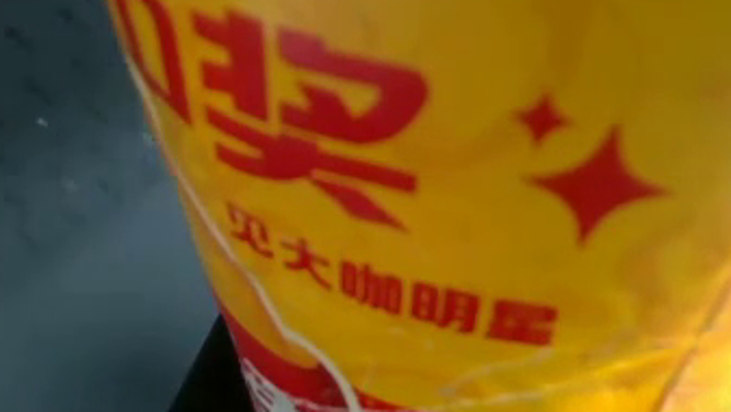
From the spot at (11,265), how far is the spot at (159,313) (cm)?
7.3 cm
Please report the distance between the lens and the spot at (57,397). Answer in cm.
31.9 cm
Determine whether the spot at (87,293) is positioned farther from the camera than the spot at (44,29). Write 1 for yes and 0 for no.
1
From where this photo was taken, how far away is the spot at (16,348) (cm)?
33.6 cm
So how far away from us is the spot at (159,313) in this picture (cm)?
36.0 cm
